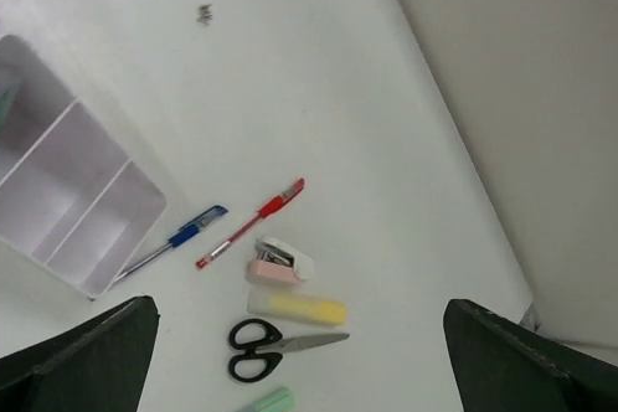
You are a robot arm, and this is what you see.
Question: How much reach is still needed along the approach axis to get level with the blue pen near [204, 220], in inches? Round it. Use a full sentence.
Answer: Projected onto the approach axis, the distance from the fingertips to the blue pen near [204, 220] comes to 9 in.

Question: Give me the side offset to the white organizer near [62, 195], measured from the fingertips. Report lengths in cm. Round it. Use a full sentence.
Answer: The left-right offset of the white organizer near [62, 195] with respect to the end effector is 19 cm to the left.

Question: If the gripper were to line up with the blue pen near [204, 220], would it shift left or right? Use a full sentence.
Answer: For alignment with the blue pen near [204, 220], the direction of travel is left.

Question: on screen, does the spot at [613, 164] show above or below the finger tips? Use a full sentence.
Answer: In the photo, the spot at [613, 164] is above the finger tips.

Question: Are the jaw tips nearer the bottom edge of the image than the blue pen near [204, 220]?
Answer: Yes.

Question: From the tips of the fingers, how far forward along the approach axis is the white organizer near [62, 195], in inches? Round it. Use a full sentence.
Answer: Ignoring sideways offset, the white organizer near [62, 195] is ahead of the fingertips along the gripper's pointing direction by 8 in.

